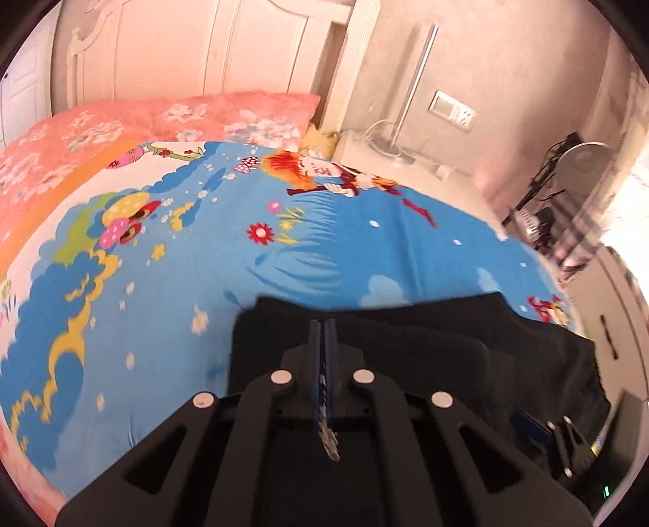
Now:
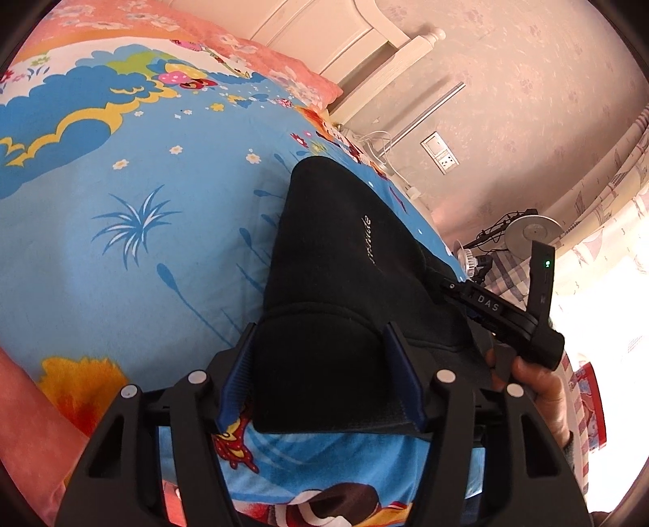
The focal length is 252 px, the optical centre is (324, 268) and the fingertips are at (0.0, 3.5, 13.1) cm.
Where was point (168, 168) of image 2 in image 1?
[129, 392]
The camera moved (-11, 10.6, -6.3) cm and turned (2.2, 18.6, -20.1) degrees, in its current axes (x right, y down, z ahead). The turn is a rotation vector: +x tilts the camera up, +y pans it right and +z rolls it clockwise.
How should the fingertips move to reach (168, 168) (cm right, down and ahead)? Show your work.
In image 1: (129, 392)
Lens distortion: too large to triangulate
Depth ≈ 13.9 cm
Right of the camera ≈ -10.8 cm
Down from the camera ≈ -7.0 cm
Offset = (right, down, depth) − fingertips = (-10.8, -7.0, 13.9) − (0.0, 3.5, 13.1) = (-10.8, -10.5, 0.8) cm
Would closing now pinch that exact spot? no
